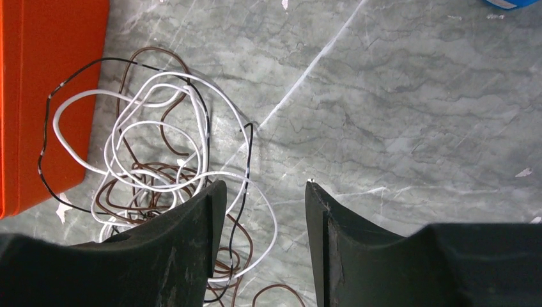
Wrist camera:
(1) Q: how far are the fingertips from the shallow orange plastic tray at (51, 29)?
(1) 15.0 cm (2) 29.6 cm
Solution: (1)
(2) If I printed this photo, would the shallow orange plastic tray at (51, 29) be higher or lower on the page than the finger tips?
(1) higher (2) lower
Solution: (1)
